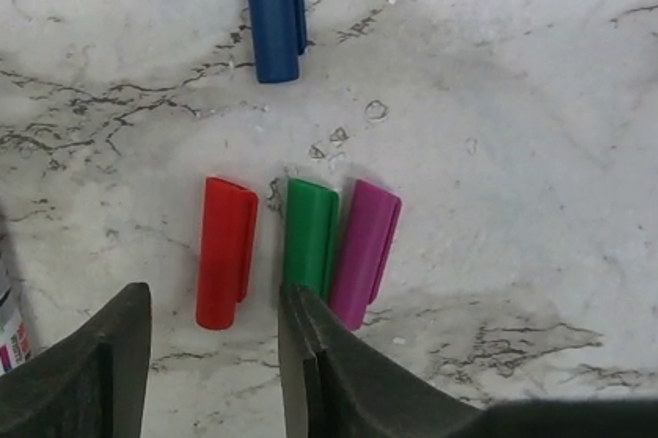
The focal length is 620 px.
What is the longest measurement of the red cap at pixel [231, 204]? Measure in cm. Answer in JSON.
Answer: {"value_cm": 4.1}
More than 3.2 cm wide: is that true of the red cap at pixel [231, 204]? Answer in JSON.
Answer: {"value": false}
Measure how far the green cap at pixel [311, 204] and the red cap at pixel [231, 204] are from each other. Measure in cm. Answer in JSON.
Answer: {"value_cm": 2.1}
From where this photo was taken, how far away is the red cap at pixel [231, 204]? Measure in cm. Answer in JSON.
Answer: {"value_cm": 16.4}
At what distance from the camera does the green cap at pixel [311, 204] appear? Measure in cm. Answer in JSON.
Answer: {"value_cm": 16.2}
